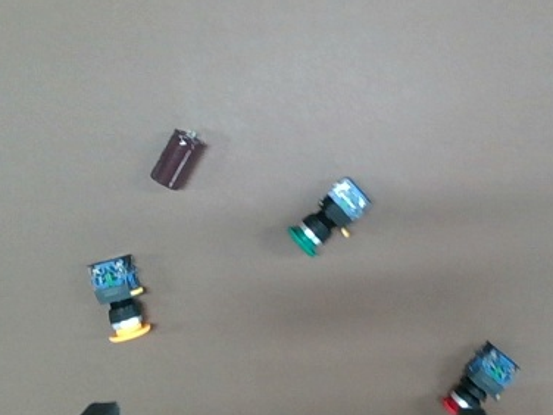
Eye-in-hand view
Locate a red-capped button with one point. (484, 377)
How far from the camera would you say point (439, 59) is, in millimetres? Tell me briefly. In this image, the depth of point (439, 59) is roughly 527 millimeters.
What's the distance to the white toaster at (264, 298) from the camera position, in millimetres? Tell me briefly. I can't spot any white toaster.
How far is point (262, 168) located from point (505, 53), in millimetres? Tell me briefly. Point (262, 168) and point (505, 53) are 255 millimeters apart.
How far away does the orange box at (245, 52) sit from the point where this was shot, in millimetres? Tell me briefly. This image doesn't seem to have an orange box in it.
